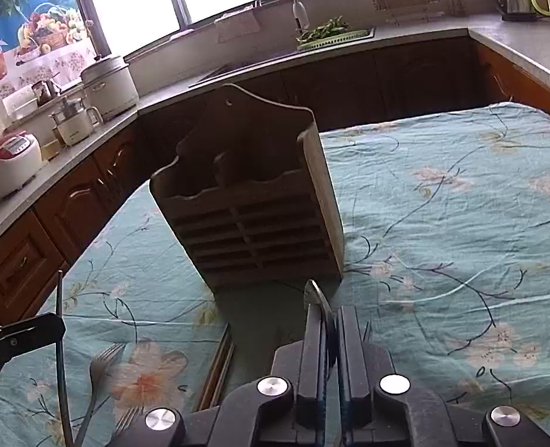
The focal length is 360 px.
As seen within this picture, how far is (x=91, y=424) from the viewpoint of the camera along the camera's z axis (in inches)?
10.05

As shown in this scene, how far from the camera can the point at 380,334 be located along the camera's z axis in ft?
0.808

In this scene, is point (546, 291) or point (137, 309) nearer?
point (546, 291)

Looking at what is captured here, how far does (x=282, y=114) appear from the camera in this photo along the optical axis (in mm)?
290

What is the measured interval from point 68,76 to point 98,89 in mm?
527

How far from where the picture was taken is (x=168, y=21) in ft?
5.801

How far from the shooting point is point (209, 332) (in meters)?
0.308

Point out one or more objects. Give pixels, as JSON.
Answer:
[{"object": "sink", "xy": [240, 66]}, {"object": "metal spoon", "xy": [316, 293]}]

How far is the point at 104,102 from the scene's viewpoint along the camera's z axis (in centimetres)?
146.6

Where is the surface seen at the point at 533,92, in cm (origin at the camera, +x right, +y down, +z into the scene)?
(48.7, -25.7, 53.2)

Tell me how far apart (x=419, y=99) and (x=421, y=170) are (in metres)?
0.840

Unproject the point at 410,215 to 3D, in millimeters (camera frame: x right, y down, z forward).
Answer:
(133, -8, 339)

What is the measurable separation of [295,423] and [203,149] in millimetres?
280

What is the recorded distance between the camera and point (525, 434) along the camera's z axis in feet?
0.164

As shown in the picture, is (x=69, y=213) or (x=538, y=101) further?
(x=69, y=213)

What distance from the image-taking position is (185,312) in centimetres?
34.1

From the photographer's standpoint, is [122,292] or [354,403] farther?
[122,292]

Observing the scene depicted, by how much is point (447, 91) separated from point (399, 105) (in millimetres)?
175
